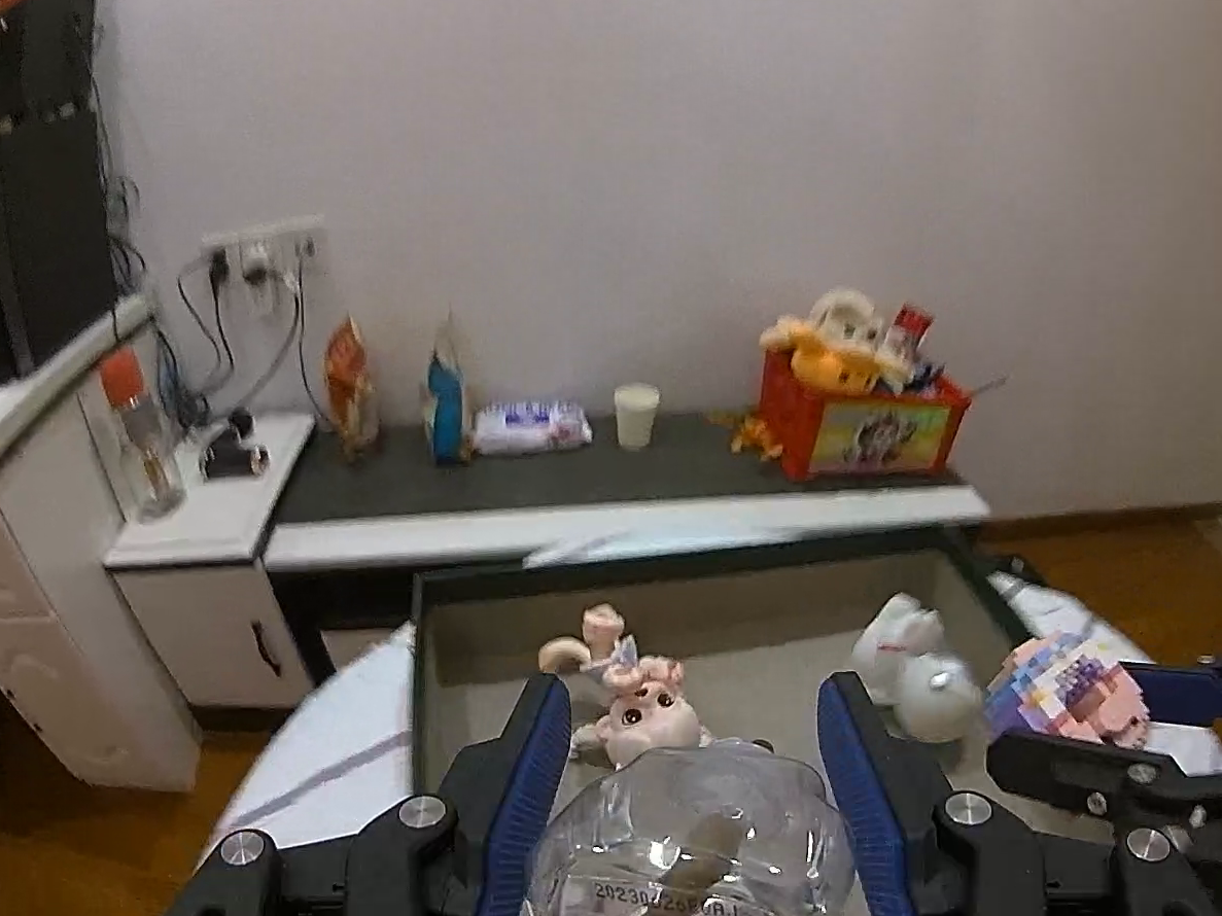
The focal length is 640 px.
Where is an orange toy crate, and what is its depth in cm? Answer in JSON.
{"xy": [826, 431], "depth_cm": 101.6}
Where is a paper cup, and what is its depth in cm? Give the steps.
Location: (637, 398)
Edge pixels: (636, 383), (636, 449)
Span in the image = 449 - 383 = 66 px
Physical span ~ 11.2 cm
Distance from the camera = focal length * physical span / span in the image = 640 * 11.2 / 66 = 108.6 cm
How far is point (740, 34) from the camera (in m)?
0.797
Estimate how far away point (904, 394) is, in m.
1.011
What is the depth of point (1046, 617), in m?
0.369
